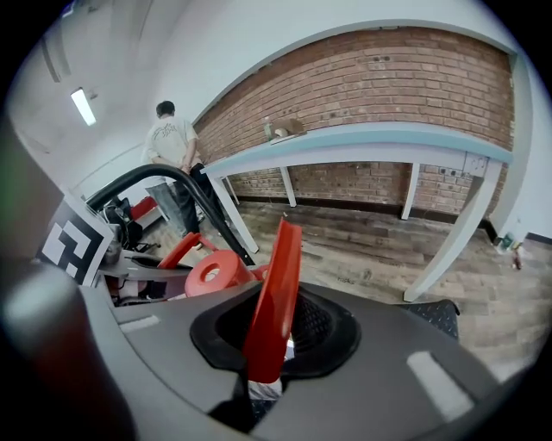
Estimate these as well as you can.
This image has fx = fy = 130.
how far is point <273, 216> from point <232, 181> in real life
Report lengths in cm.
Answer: It's about 99.7 centimetres.
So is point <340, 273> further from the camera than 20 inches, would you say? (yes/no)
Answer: yes
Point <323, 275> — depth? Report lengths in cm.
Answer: Maybe 74.5 centimetres.
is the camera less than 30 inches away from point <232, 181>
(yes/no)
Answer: no
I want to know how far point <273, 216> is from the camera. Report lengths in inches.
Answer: That's 56.5 inches.
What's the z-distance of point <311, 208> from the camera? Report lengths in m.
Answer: That's 1.355 metres.
